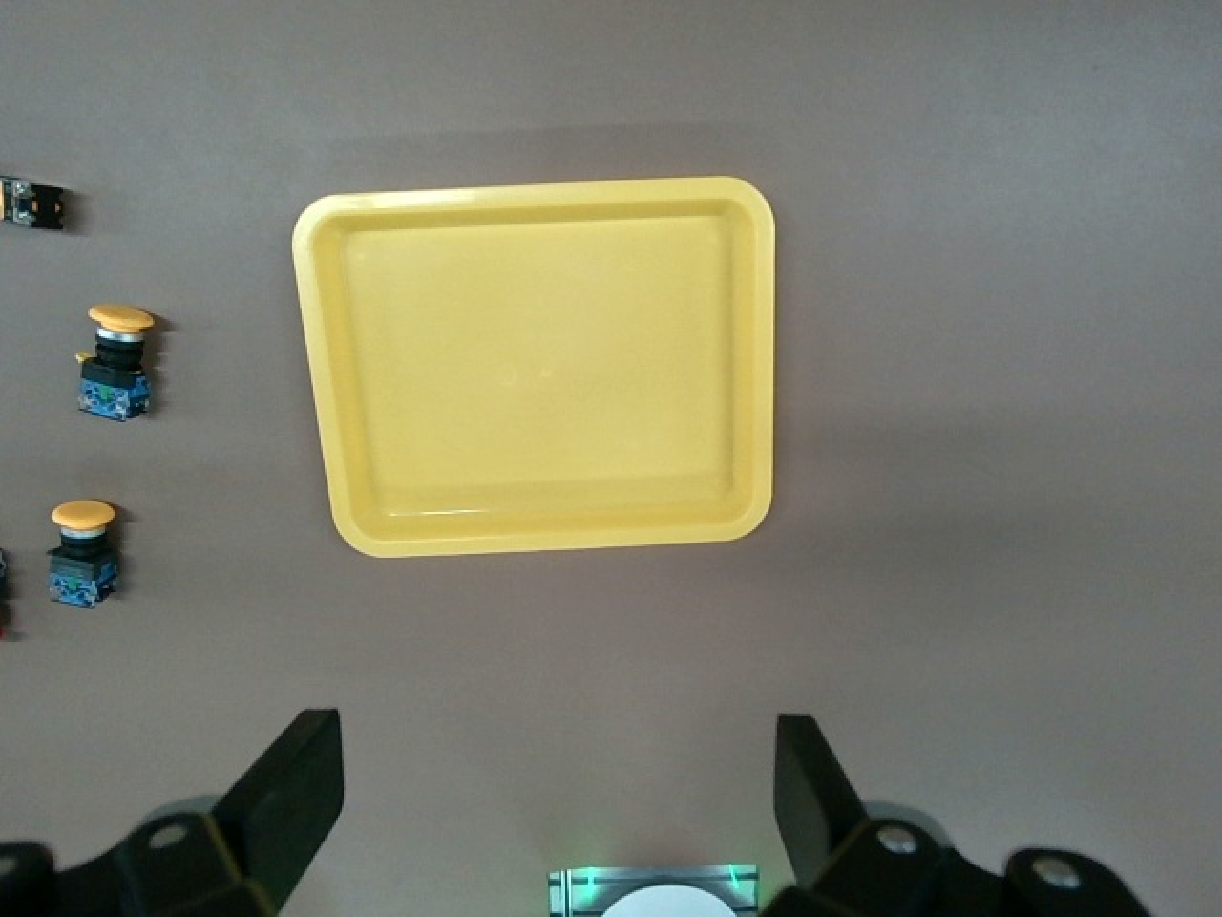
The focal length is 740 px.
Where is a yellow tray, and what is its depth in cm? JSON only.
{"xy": [321, 379], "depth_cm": 53.4}
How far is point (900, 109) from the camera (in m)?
0.513
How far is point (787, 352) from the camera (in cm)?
55.7
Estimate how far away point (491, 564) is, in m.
0.598
